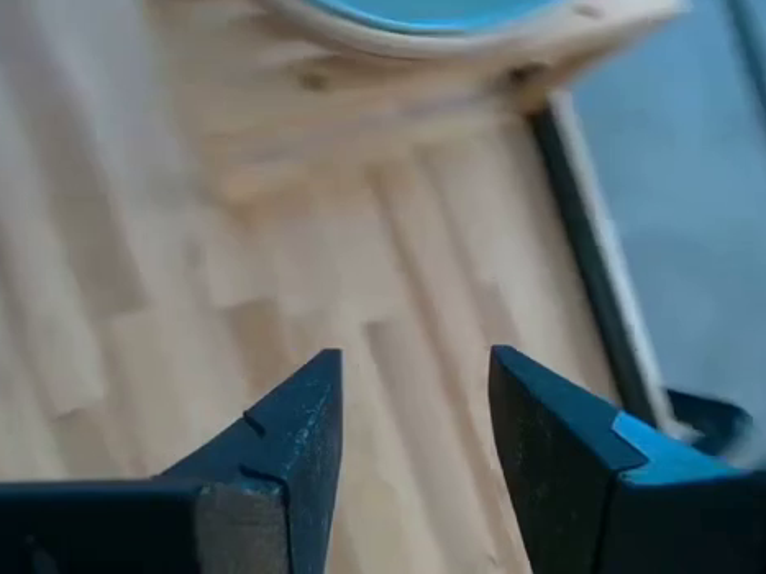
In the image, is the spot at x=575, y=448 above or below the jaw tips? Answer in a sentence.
In the image, the spot at x=575, y=448 is below the jaw tips.
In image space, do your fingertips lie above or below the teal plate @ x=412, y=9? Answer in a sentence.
In the image, the fingertips are below the teal plate @ x=412, y=9.
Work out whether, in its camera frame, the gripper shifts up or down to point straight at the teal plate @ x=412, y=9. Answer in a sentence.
The answer is up.
